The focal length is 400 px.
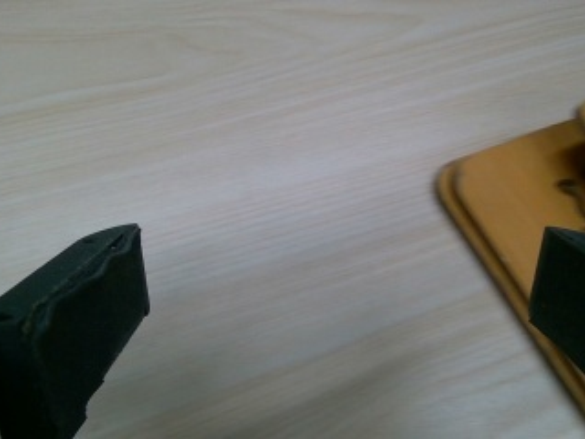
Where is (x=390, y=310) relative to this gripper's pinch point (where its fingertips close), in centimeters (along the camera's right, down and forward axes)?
(1.9, 2.2, 1.4)

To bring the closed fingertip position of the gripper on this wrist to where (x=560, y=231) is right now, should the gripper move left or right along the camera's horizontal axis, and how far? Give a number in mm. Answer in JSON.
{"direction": "right", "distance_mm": 41}

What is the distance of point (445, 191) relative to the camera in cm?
14.8

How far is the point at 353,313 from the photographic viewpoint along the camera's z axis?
4.93 inches

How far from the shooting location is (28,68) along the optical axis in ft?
0.52

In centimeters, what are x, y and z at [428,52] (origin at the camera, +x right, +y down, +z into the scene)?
(6.5, -7.9, 18.6)

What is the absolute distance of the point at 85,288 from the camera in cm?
6.5

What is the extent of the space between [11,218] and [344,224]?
0.360ft

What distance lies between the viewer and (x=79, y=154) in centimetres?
14.3

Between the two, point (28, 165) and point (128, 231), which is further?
point (28, 165)

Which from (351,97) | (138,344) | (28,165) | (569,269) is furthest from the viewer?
(351,97)

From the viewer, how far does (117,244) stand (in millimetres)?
77

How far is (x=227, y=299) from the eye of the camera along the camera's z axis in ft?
0.41

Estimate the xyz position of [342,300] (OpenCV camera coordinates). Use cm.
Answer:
(1.6, 2.6, 12.7)

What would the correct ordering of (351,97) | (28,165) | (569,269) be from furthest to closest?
1. (351,97)
2. (28,165)
3. (569,269)

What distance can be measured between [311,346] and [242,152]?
0.07m

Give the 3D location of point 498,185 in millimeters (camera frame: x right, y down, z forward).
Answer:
(75, -12, 142)

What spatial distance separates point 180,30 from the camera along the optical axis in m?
0.18

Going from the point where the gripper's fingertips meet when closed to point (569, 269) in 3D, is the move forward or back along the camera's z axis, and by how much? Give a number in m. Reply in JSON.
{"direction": "back", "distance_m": 0.039}

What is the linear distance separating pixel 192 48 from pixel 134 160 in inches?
2.38

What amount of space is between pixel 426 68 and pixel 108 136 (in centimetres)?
13.9

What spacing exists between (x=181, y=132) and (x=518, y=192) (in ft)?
0.41

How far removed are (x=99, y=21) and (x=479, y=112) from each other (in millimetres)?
170

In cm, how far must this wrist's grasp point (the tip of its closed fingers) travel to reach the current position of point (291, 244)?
2.5

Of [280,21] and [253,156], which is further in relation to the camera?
[280,21]

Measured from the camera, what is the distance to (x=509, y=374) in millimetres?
121

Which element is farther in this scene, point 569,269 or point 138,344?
point 138,344
